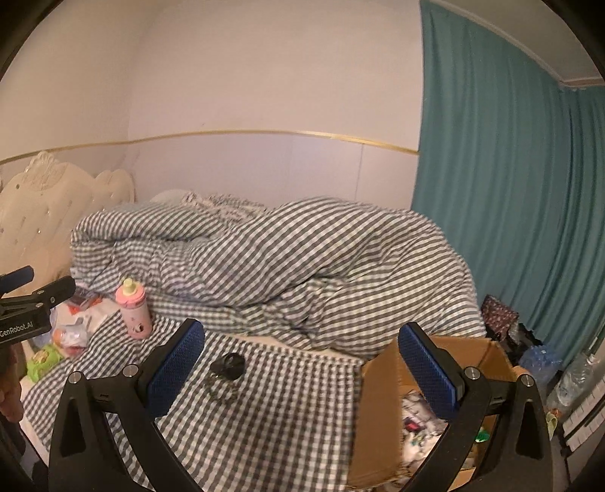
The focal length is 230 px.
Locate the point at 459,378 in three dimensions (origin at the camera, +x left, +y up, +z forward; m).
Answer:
(-0.056, -0.045, 0.061)

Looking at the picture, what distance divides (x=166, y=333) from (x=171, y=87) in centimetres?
160.9

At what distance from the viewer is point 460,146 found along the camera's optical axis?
108.9cm

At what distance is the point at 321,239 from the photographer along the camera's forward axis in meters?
0.493

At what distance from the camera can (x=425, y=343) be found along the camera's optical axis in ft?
0.284

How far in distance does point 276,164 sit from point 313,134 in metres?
0.267

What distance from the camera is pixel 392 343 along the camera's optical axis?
1.271 ft

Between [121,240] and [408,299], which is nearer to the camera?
[408,299]

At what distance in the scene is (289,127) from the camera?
118.1cm

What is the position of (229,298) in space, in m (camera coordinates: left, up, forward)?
(0.176, -0.107, 0.537)

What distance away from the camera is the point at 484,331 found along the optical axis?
0.515 m

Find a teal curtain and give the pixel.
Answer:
[510,227]

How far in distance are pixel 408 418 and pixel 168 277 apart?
61.6cm

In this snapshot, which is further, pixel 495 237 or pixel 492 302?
pixel 492 302

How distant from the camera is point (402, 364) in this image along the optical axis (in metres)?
0.396

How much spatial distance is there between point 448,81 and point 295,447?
1783mm

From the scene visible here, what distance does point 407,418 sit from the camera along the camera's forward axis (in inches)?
11.64

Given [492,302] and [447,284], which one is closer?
[447,284]
